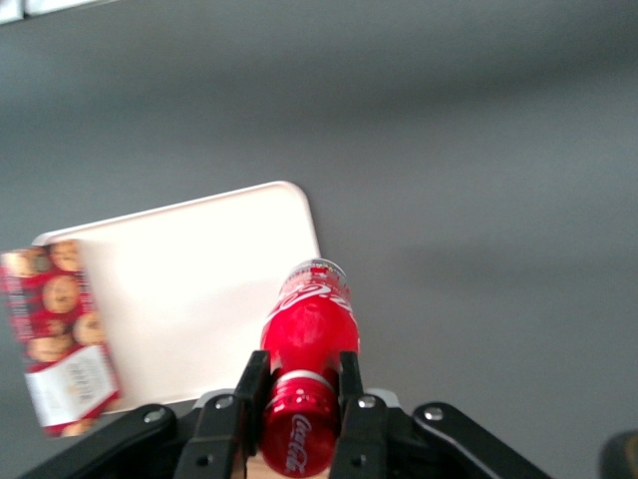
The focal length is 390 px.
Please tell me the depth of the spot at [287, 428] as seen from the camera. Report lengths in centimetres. 12.0cm.
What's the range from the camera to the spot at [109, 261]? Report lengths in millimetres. 510mm.
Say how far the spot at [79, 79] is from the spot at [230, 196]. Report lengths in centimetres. 24.4cm.
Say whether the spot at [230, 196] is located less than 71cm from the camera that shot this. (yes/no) Yes.
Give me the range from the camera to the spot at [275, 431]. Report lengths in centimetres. 12.0cm.
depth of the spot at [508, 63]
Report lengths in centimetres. 45.2cm.
